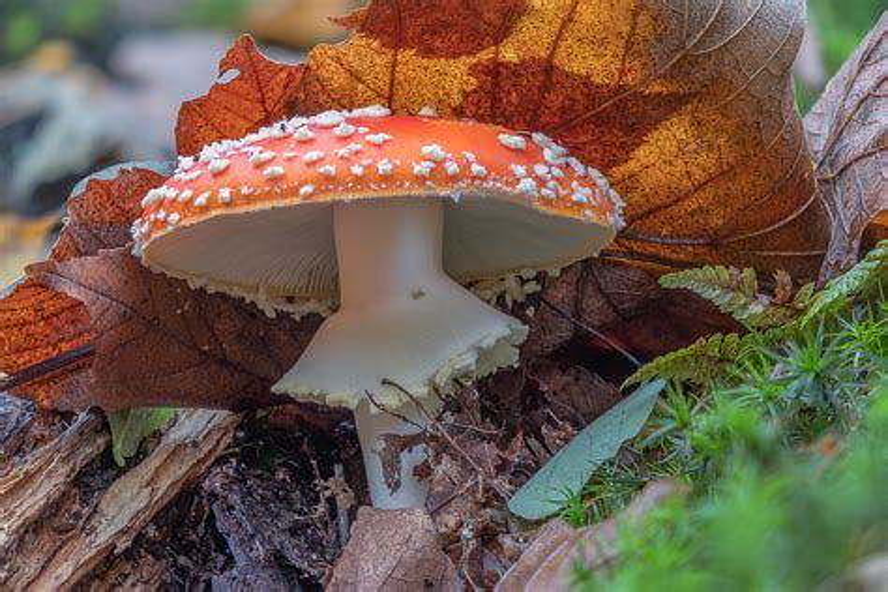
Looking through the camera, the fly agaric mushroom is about 36.3 cm away.
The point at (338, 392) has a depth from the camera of 36.7 cm.
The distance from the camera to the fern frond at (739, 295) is 34.5 cm.
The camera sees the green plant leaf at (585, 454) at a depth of 33.1 cm.
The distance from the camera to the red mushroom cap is 32.1 cm.
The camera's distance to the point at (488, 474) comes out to 34.5 cm.
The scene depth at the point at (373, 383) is 36.6 cm.
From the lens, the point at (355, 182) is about 32.0 cm away.
